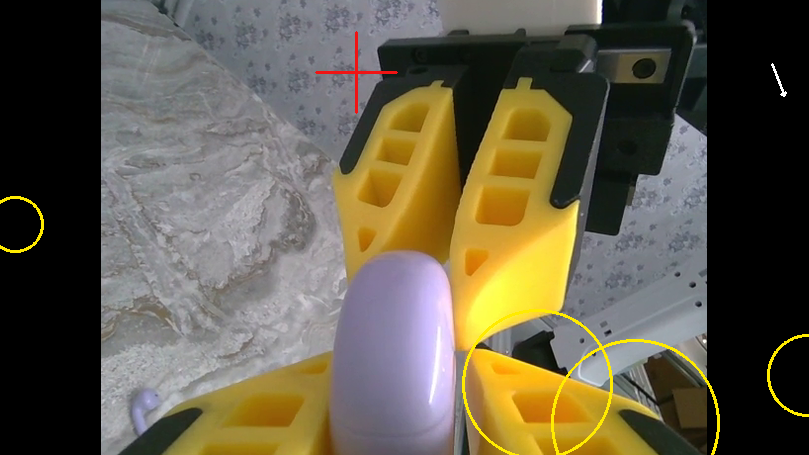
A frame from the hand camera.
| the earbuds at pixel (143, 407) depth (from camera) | 28.8 cm |
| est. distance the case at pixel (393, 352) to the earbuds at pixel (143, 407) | 32.3 cm |
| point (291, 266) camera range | 46.3 cm |
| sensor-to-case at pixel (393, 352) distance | 5.9 cm |
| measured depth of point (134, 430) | 27.7 cm |
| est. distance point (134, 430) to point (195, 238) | 18.7 cm |
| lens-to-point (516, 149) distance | 9.0 cm |
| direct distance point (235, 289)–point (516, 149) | 37.6 cm |
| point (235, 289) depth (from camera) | 39.7 cm |
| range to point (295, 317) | 42.5 cm |
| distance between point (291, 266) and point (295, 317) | 6.7 cm |
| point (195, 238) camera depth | 40.2 cm |
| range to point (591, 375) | 42.1 cm |
